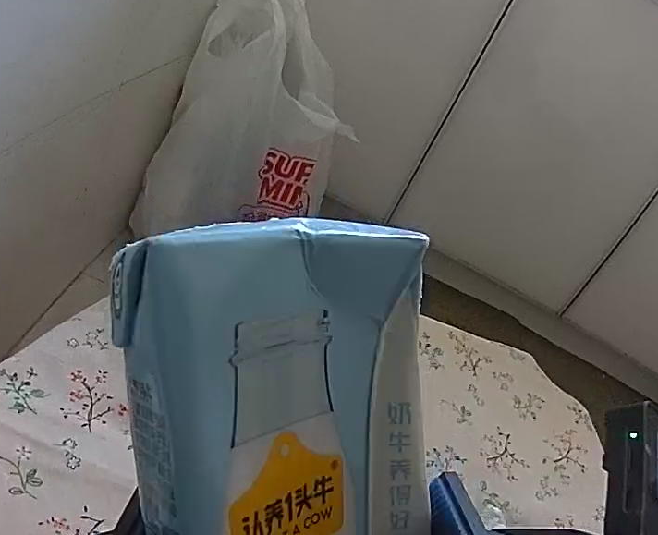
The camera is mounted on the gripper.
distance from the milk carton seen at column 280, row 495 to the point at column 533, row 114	94 centimetres
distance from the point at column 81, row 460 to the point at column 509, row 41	85 centimetres
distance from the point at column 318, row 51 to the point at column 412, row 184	30 centimetres
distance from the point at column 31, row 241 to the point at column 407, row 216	68 centimetres
